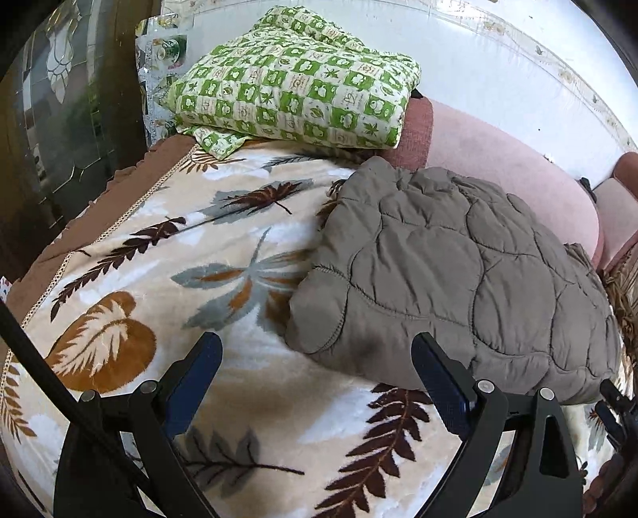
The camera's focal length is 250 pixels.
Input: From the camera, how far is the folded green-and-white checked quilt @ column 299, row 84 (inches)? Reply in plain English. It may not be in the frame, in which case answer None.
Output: That's 12.9 inches.
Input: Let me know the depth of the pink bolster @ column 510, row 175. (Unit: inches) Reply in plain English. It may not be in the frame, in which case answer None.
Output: Its depth is about 15.1 inches.
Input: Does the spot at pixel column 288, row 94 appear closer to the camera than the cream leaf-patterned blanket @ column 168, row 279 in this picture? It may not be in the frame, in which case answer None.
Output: no
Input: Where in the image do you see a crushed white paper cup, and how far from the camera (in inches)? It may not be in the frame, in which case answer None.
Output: None
